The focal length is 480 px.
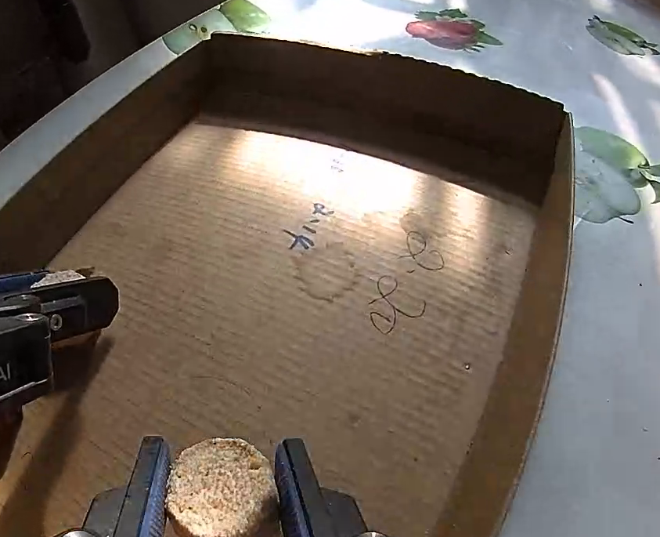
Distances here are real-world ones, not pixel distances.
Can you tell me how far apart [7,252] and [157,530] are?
15.3 centimetres

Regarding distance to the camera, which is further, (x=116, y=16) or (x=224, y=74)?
(x=116, y=16)

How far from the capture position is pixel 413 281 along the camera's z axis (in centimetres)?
17.7

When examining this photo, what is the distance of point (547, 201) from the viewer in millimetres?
192

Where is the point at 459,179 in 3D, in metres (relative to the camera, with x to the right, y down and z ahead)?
(0.060, -0.041, 0.213)

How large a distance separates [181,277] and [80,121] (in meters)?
0.132

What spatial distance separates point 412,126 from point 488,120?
0.130 feet

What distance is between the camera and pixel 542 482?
13.1 cm

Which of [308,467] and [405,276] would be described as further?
[405,276]

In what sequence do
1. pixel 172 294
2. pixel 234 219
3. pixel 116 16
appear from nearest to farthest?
pixel 172 294 < pixel 234 219 < pixel 116 16

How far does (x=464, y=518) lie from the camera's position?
0.109 metres

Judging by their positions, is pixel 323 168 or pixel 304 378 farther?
pixel 323 168

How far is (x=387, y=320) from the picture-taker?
166 millimetres

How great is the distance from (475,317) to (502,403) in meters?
0.039

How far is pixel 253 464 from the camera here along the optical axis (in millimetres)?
101

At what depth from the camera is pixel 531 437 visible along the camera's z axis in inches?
4.08

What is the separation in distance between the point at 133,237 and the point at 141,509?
0.473ft

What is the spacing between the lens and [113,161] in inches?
8.48

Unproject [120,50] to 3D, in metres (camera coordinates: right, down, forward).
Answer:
(-0.768, -0.887, 1.629)

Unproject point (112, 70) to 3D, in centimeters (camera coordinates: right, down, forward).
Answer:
(-12.6, -12.7, 25.8)

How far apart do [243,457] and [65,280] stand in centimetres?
10.5

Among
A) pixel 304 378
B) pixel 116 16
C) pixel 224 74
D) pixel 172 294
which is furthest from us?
pixel 116 16

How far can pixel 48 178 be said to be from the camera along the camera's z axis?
186 millimetres
